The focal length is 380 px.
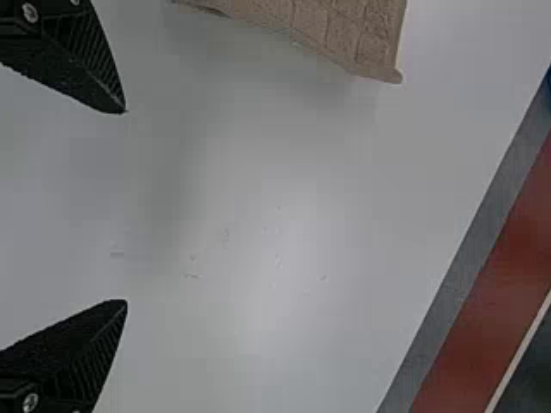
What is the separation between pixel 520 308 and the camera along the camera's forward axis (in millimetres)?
2301

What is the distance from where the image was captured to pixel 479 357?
2.232m

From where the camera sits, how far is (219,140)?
244 millimetres

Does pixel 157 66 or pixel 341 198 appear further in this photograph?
pixel 341 198

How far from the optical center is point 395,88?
0.298m

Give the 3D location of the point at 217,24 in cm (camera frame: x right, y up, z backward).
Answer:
(-3.5, 10.9, -22.3)

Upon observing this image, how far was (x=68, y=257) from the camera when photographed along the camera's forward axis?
22.2 centimetres

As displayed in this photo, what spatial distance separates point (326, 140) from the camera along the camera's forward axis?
0.282 metres

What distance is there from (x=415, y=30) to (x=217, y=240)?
0.223m

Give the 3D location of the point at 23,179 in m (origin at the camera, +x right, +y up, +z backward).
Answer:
(-0.136, 0.014, -0.200)

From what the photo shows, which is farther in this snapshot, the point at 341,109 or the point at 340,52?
the point at 341,109

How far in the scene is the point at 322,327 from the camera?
0.339 m

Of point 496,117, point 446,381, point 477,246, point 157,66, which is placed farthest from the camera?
point 446,381

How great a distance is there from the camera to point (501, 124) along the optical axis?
0.372 meters

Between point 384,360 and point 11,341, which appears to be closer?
point 11,341

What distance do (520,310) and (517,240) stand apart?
570 mm

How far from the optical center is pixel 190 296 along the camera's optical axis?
0.880 feet

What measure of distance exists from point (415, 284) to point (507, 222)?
1.883 m

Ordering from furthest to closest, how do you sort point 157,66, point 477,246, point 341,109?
point 477,246 → point 341,109 → point 157,66

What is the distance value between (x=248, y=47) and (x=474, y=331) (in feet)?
7.680

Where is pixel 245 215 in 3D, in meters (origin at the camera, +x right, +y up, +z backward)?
(-0.022, -0.007, -0.270)

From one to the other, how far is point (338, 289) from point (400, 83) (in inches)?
7.19

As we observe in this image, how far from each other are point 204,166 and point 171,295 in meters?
0.094
